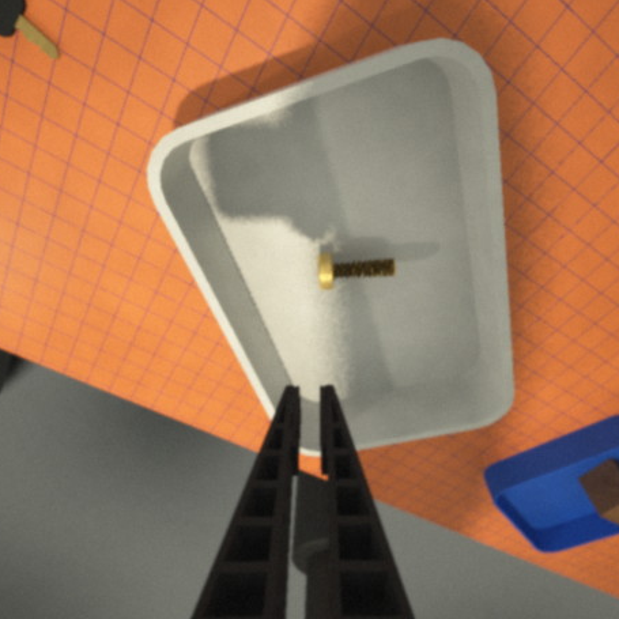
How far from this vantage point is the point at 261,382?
25.0 cm

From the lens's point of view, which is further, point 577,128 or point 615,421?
point 615,421

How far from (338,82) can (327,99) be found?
48 millimetres

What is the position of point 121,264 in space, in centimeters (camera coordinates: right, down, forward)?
(-12.5, -3.0, 26.1)

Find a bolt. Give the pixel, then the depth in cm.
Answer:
(351, 270), 23.6 cm

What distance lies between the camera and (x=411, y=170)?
21.8 centimetres

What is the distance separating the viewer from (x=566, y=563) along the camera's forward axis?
45.6 centimetres

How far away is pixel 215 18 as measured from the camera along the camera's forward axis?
0.609 feet

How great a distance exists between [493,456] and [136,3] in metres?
0.412

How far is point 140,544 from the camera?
90.16 inches

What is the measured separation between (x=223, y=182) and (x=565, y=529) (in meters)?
0.466

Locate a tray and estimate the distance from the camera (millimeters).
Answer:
(355, 203), 229 millimeters

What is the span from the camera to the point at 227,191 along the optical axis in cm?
22.8

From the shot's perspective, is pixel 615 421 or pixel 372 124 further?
pixel 615 421

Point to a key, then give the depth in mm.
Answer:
(0, 6), 184 mm

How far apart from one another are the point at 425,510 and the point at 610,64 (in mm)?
396

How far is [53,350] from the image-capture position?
0.995 feet

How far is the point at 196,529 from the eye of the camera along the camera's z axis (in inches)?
85.94

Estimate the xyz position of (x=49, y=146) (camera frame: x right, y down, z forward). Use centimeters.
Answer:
(-14.7, -9.2, 22.1)

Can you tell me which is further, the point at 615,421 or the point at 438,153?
the point at 615,421
